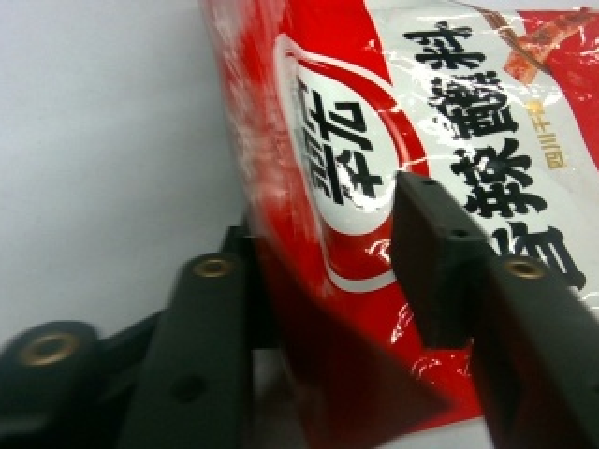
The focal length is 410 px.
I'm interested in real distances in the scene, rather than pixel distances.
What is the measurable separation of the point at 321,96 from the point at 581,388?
0.10 metres

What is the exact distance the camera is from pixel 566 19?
154 millimetres

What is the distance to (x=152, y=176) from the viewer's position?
10.9 centimetres

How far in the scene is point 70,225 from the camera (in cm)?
9.9

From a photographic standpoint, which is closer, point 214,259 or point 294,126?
point 214,259

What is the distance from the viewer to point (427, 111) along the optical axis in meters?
0.14

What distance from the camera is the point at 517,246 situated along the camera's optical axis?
0.12 meters

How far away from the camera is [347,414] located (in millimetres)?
75

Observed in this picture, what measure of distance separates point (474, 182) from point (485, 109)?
31 mm

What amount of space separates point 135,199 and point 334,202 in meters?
0.05

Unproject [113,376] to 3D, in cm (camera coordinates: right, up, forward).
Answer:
(-2.8, -2.3, 6.2)

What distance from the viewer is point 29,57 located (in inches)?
4.70

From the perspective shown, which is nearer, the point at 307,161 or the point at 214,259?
the point at 214,259

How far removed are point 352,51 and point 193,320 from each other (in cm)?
11.4

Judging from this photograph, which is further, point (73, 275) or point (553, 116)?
point (553, 116)

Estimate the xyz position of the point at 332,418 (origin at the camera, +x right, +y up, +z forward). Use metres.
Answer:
(0.006, -0.036, 0.075)

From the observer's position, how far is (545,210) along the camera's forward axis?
0.12m
